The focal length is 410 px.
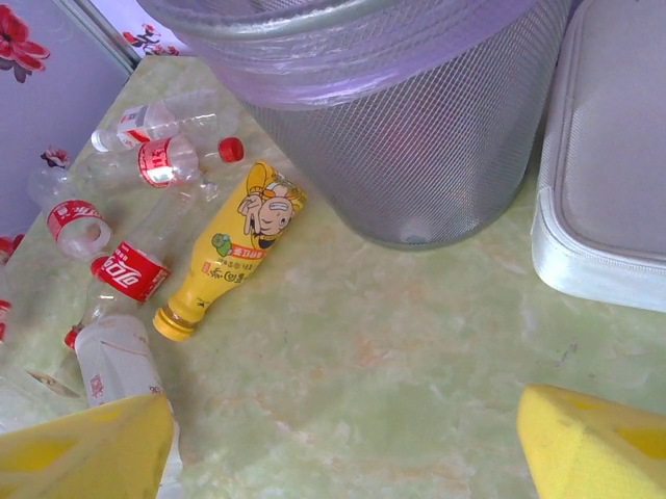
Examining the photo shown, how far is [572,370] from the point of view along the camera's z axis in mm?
317

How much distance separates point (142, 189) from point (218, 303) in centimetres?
23.9

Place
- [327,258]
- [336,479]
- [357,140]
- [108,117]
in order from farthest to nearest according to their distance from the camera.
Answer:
[108,117] → [327,258] → [336,479] → [357,140]

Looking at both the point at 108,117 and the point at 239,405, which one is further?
the point at 108,117

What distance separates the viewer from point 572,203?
0.280 meters

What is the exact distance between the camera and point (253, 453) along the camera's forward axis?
373 millimetres

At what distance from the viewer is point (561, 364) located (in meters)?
0.321

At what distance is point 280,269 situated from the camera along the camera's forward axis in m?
0.444

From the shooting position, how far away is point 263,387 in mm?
396

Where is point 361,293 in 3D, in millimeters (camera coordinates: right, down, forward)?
(25, 43, 402)

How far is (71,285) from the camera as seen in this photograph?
21.45 inches

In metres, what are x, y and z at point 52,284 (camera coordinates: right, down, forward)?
(-0.395, 0.047, 0.558)

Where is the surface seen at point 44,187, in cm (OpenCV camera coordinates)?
(-46.8, -10.0, 64.2)

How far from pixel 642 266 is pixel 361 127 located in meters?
0.199

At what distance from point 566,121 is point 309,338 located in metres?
0.291

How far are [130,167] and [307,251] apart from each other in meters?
0.305

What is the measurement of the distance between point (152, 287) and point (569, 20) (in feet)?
1.622

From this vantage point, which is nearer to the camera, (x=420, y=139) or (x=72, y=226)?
(x=420, y=139)

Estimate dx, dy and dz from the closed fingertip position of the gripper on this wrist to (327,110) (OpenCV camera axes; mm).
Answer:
(-6, -105, 106)

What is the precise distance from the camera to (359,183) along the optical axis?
27.3 cm

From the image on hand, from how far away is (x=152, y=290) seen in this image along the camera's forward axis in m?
0.469

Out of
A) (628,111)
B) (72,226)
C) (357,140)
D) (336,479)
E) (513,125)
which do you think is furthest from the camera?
(72,226)

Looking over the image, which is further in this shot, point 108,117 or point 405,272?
point 108,117

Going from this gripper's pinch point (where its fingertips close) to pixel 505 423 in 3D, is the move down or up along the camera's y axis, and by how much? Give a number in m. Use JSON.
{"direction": "down", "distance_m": 0.101}

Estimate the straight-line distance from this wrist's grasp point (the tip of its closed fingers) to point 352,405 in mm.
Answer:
288

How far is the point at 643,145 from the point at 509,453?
246mm

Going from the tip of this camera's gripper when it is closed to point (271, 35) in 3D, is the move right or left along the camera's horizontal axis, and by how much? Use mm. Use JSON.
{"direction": "left", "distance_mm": 27}
